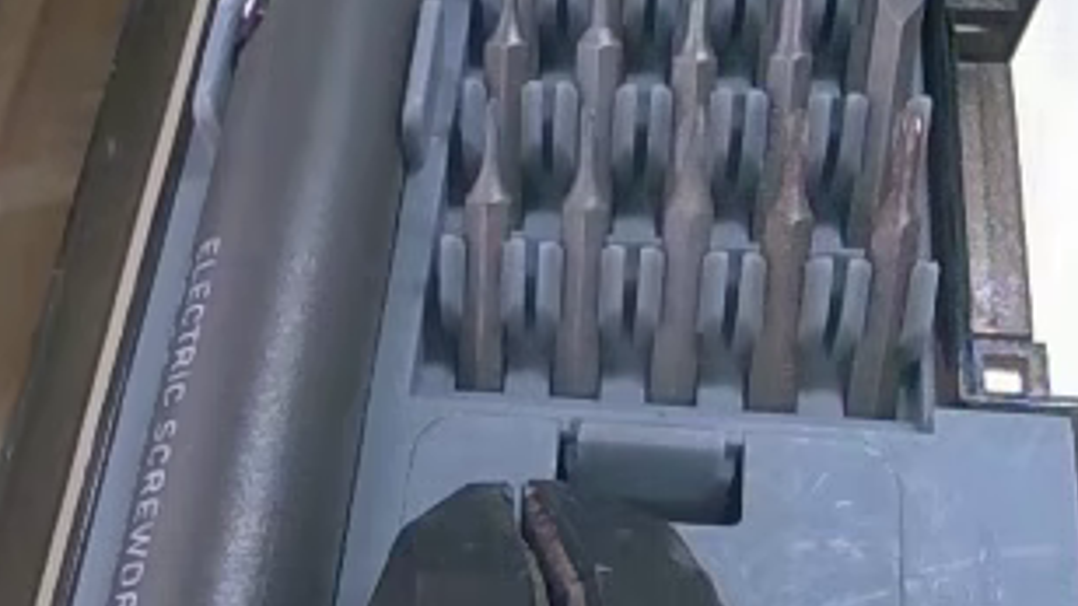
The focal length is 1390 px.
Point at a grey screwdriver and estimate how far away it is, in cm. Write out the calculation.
Position in the image: (288, 278)
Edges: (194, 325), (370, 369)
Size in pixels = √((370 - 194)² + (369 - 325)²) = 181 px
Physical size ≈ 1.4 cm
Depth = focal length × physical size / size in pixels = 1390 × 1.4 / 181 = 10.8 cm
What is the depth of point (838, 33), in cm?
12.7
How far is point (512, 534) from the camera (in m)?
0.09
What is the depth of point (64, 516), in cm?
11.7
